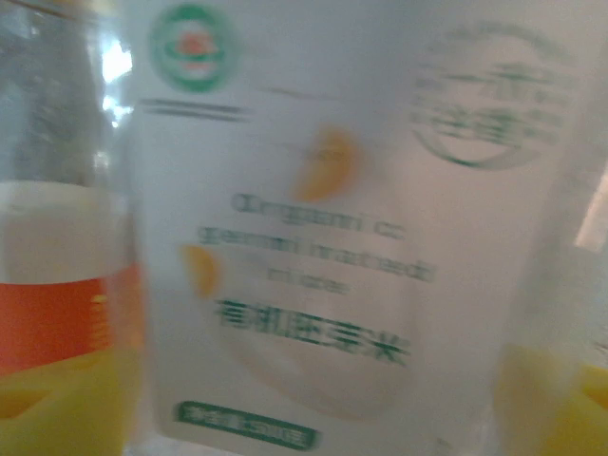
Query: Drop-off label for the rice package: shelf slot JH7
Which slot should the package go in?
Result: The package should go in shelf slot JH7.
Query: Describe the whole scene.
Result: A pale package with green English and Chinese text for organic germinated rice fills most of the blurry view. To its left is a clear container with a white and red-orange area. Yellow gripper fingers show at the lower left and lower right corners.
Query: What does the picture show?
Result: It shows a blurry close-up of a pale package of organic germ rice between yellow gripper fingers, with a clear and red-orange container to its left.
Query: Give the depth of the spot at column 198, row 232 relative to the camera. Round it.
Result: About 13 centimetres.
